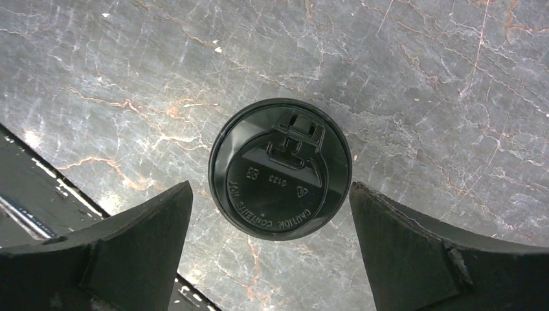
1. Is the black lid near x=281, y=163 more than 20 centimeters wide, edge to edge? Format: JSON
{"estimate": false}
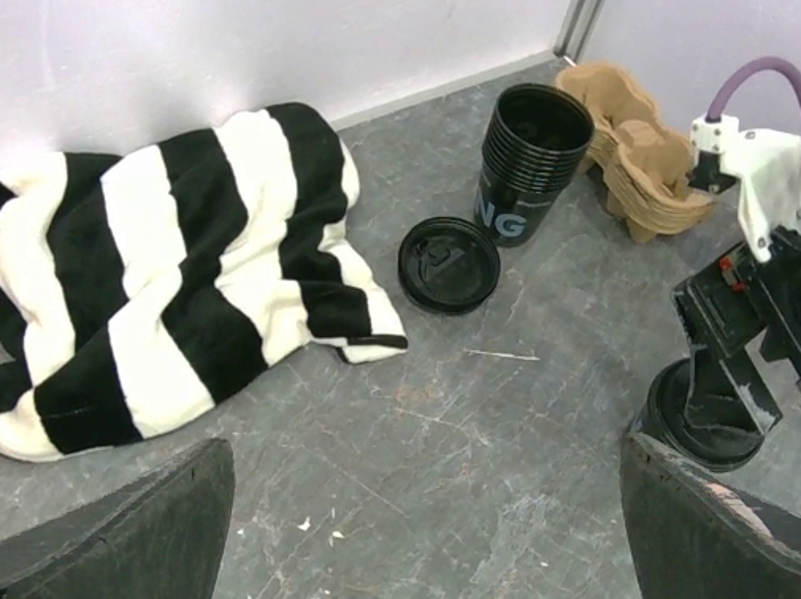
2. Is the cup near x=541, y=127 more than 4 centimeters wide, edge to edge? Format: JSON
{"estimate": true}
